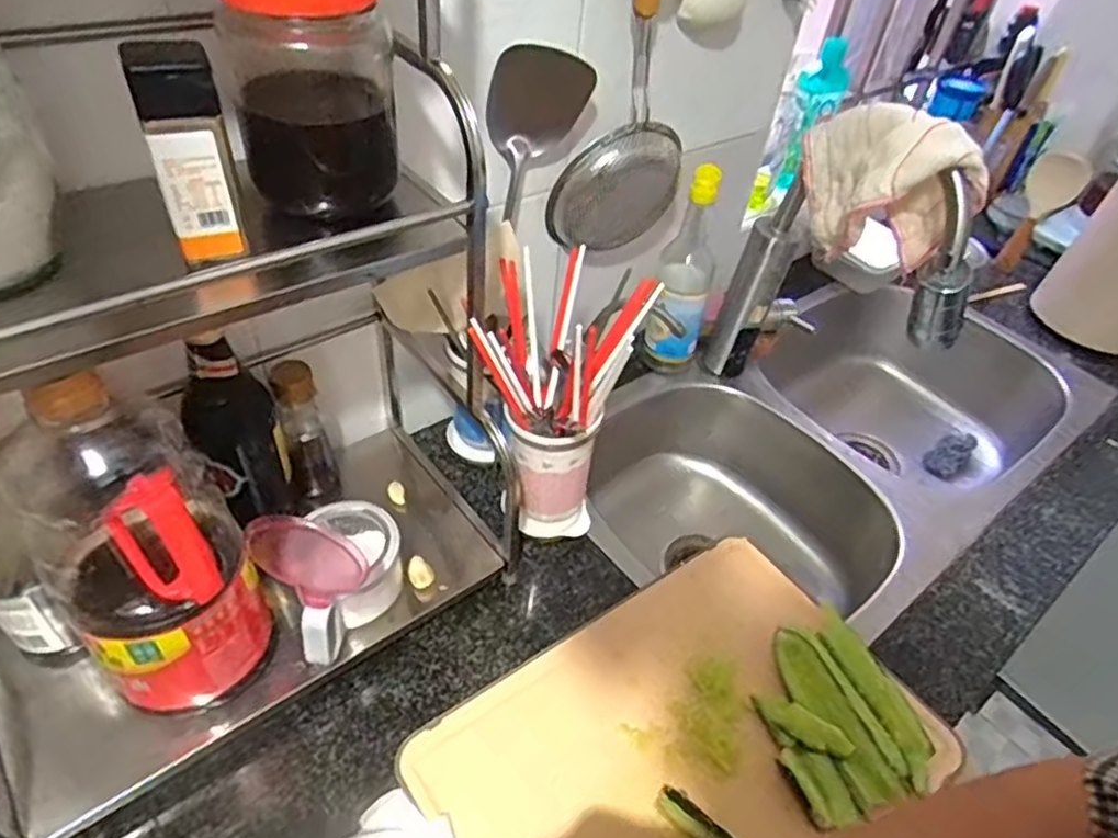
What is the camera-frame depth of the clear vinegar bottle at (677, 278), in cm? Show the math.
Edges: (709, 163), (664, 369)
Actual span across the view ≈ 25.3 cm
Apparent span = √((709 − 664)² + (369 − 163)²) = 211 px
Focal length ≈ 710 px
Distance from the camera = focal length × actual span / apparent span = 710 × 25.3 / 211 = 85.1 cm
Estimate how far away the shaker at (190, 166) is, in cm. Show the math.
Edges: (159, 41), (216, 263)
Actual span across the view ≈ 12.3 cm
Apparent span = √((216 − 159)² + (263 − 41)²) = 229 px
Distance from the camera = focal length × actual span / apparent span = 710 × 12.3 / 229 = 38.1 cm
